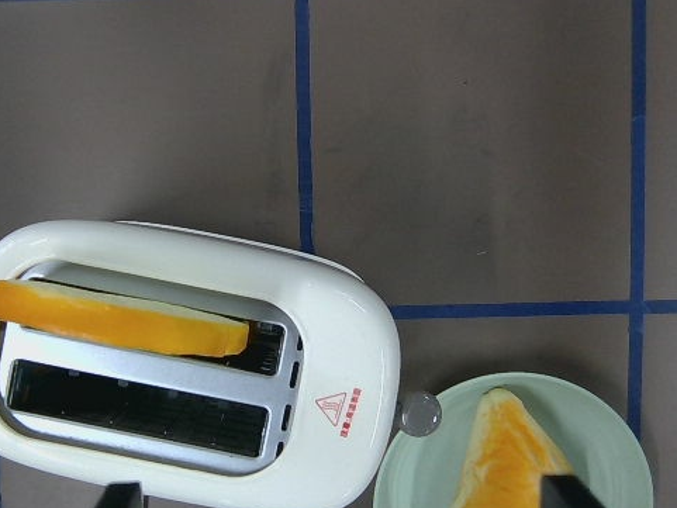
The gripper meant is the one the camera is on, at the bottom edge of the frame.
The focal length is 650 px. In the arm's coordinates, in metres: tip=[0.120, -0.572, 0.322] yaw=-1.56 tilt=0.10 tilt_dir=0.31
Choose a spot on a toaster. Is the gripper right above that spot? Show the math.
Toaster: at (328, 327)
Where the gripper would land: (323, 367)
Error right in the image ≈ 0.003 m
Error up in the image ≈ 0.019 m
Image right, in the arm's axes = (cos(yaw), sin(yaw)) = (cos(-1.56), sin(-1.56)) = (0.011, -1.000)
Image up, in the arm's axes = (-sin(yaw), cos(yaw)) = (1.000, 0.011)
Move = error right * image right + error up * image up = 0.003 * (0.011, -1.000) + 0.019 * (1.000, 0.011) = (0.019, -0.003) m
Goal = tip + move = (0.120, -0.572) + (0.019, -0.003) = (0.139, -0.575) m
Distance to move = sqrt(0.019^2 + (-0.003)^2) = 0.019 m
Lined up (within 0.02 m)? 0.019 < 0.02, so yes
